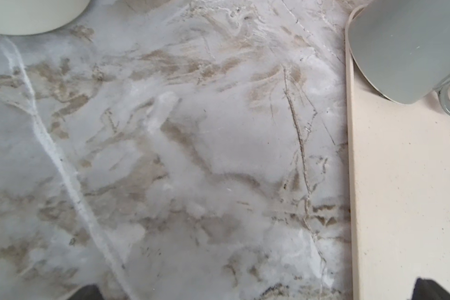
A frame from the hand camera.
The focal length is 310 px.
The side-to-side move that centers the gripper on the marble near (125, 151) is 7.8 cm to the left.
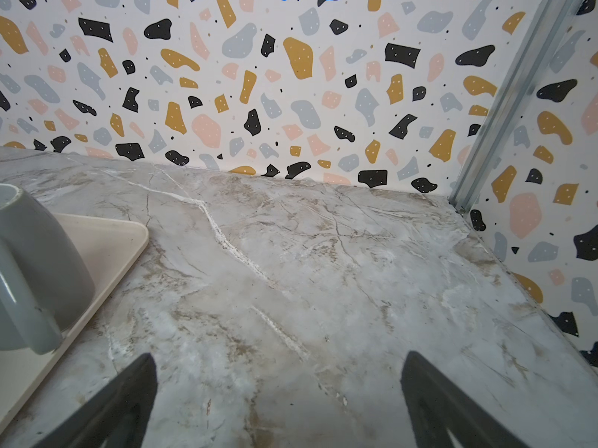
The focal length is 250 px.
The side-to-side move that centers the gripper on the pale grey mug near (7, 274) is 17.7 cm to the left.
